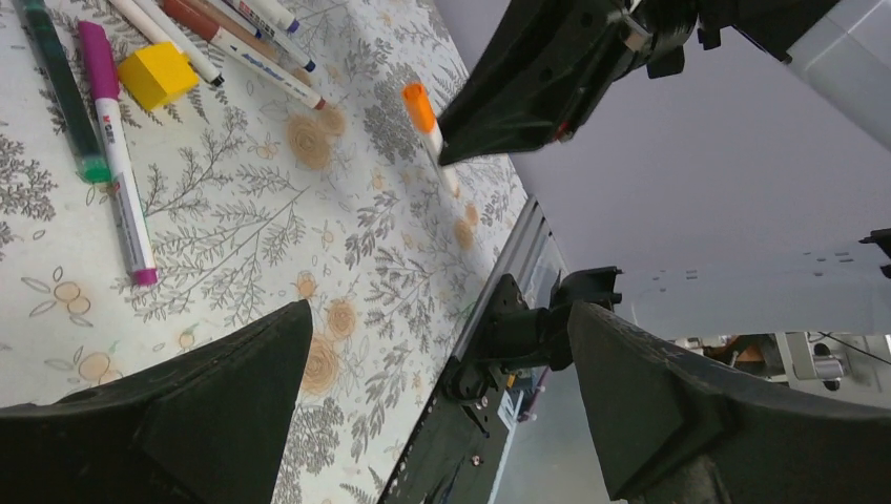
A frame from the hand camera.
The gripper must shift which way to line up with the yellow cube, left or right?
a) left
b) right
a)
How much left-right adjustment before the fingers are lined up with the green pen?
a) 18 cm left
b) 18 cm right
a)
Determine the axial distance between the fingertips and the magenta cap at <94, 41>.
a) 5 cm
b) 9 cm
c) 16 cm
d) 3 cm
c)
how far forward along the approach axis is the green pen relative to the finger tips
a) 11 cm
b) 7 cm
a)
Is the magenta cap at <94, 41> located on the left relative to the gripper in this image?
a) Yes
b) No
a)
